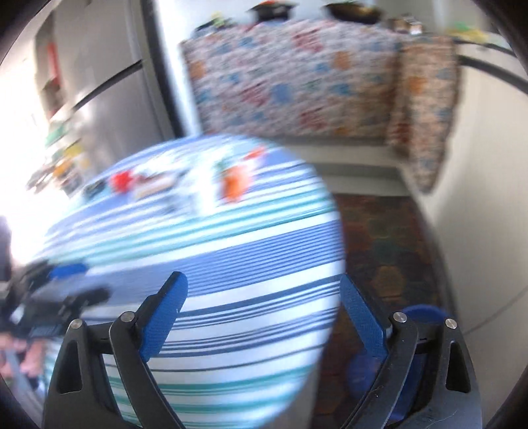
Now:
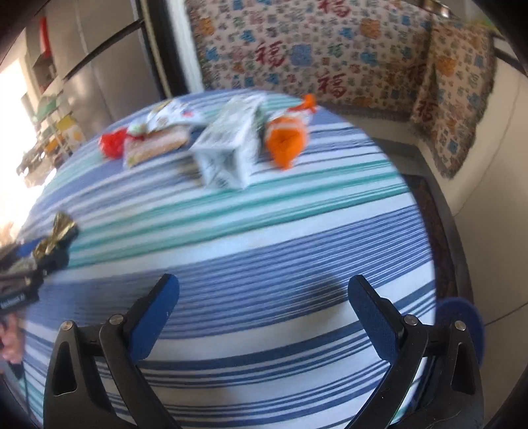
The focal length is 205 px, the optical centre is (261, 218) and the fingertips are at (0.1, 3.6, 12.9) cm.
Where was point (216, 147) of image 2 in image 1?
[191, 189]
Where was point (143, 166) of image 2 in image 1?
[142, 201]
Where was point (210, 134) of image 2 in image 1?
[188, 180]
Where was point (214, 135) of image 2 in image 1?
[190, 180]
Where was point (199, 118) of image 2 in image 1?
[185, 163]
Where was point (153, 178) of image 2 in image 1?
[150, 210]
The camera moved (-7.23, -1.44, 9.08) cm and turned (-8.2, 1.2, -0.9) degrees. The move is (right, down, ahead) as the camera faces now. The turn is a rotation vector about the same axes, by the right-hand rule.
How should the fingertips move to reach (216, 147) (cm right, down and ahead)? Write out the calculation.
In image 1: (191, 189)
Lens distortion: too large to triangulate
Depth by eye ≈ 13.5 cm
Right of the camera ≈ -3.2 cm
Down from the camera ≈ -5.0 cm
Offset = (right, down, depth) - fingertips = (-3.2, -5.0, 13.5) - (0.1, 3.6, 12.9) = (-3.3, -8.6, 0.6) cm
Between the fingers? no
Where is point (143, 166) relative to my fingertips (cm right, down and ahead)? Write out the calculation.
In image 1: (142, 201)
Lens distortion: too large to triangulate
Depth by eye ≈ 21.4 cm
Right of the camera ≈ -14.5 cm
Down from the camera ≈ -6.5 cm
Offset = (right, down, depth) - fingertips = (-14.5, -6.5, 21.4) - (0.1, 3.6, 12.9) = (-14.6, -10.1, 8.5) cm
Between the fingers? no
